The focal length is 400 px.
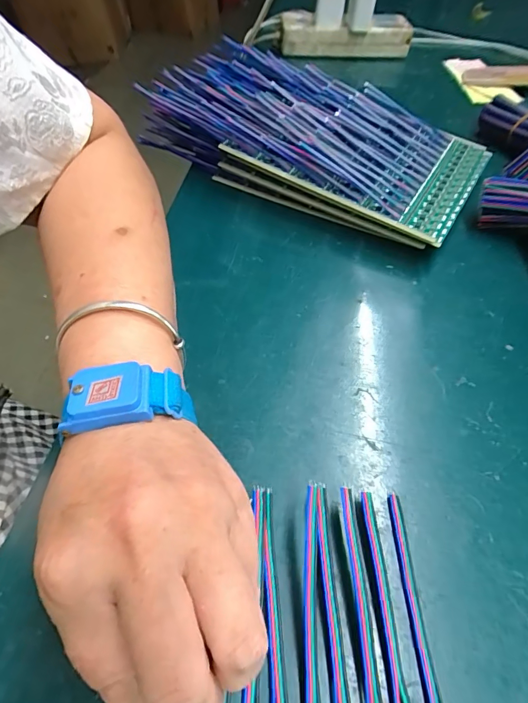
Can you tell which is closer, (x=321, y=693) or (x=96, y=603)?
(x=96, y=603)

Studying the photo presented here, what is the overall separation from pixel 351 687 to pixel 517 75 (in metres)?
0.77

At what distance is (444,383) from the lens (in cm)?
25.3

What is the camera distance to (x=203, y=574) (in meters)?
0.13

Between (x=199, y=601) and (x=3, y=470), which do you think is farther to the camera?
(x=3, y=470)

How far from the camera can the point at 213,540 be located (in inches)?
5.25

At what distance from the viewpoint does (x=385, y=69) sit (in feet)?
2.15

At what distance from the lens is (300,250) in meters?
0.32

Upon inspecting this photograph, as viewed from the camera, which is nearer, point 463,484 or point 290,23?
point 463,484

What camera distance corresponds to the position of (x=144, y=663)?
0.11m

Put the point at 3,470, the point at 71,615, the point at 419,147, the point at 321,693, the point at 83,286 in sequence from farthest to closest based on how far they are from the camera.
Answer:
the point at 419,147, the point at 3,470, the point at 83,286, the point at 321,693, the point at 71,615

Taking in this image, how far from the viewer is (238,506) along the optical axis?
0.15 m

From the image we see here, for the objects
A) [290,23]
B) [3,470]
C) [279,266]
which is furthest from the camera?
[290,23]

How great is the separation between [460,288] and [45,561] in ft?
1.02

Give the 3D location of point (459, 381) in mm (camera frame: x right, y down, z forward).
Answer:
(125, 19, 255)

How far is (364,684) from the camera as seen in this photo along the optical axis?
16.3cm

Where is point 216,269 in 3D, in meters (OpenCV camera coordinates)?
(-0.036, -0.064, 0.309)

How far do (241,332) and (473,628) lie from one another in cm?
19.7

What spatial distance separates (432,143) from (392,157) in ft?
0.19

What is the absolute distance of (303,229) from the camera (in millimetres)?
348

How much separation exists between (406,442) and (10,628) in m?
0.21

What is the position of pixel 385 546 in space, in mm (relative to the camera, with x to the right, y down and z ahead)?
(59, 95, 193)

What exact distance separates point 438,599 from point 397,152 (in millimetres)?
357
